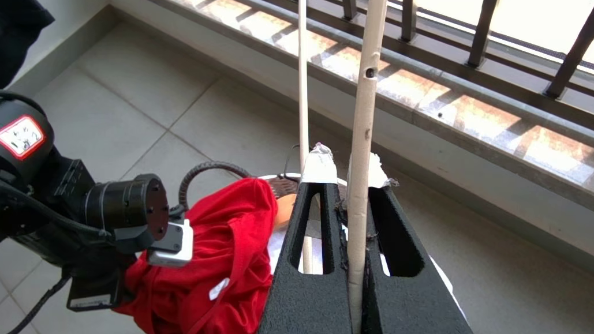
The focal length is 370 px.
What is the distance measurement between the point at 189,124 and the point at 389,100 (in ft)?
2.165

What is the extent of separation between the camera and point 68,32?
53.18 inches

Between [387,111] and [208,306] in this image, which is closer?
[208,306]

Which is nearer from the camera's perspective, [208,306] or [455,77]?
[208,306]

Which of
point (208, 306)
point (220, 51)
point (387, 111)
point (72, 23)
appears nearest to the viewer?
point (208, 306)

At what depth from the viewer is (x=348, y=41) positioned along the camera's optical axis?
748 mm

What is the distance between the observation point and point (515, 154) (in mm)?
565

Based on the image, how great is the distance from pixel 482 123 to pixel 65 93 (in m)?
1.348

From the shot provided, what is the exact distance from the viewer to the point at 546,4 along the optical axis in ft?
1.667

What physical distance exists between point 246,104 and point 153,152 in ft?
1.003

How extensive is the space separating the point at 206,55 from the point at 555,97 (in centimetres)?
92.4

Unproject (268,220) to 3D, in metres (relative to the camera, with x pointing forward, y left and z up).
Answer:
(0.484, 0.037, -0.069)

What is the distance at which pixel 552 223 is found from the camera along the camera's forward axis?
0.647 metres

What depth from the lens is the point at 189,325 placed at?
442 millimetres

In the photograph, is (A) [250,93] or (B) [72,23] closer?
(A) [250,93]

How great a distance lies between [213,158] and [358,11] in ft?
1.823

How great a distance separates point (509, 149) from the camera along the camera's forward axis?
57.2 cm

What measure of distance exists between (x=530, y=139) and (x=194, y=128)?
0.859 metres

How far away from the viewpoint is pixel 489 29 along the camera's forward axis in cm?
53.3

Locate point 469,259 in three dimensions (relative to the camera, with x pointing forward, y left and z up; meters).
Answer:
(0.777, -0.363, -0.195)

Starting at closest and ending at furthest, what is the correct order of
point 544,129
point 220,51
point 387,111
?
point 544,129
point 387,111
point 220,51

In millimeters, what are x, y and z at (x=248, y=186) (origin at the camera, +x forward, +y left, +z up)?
(517, 66, -26)

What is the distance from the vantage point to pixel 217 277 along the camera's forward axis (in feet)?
1.451
